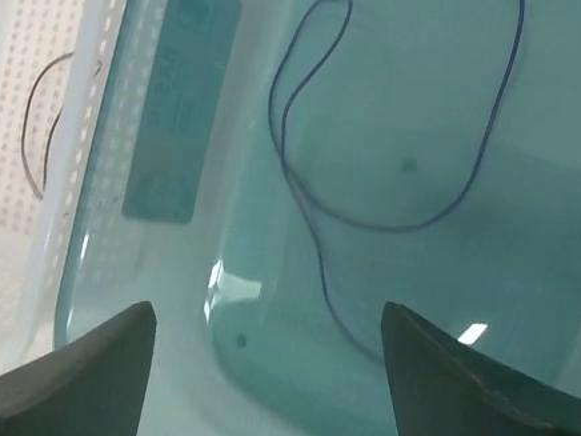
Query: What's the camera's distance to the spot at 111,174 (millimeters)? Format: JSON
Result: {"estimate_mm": 255}
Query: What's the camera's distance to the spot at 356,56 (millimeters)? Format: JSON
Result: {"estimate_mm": 299}
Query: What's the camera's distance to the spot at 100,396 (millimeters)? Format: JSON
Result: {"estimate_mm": 104}
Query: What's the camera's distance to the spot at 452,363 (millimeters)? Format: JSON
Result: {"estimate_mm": 100}
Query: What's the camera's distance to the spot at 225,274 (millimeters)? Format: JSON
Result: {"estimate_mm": 317}
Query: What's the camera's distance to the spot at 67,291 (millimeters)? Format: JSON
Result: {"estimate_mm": 246}
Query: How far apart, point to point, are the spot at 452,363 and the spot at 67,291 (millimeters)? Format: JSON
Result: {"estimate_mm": 201}
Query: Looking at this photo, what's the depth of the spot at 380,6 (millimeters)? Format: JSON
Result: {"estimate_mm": 297}
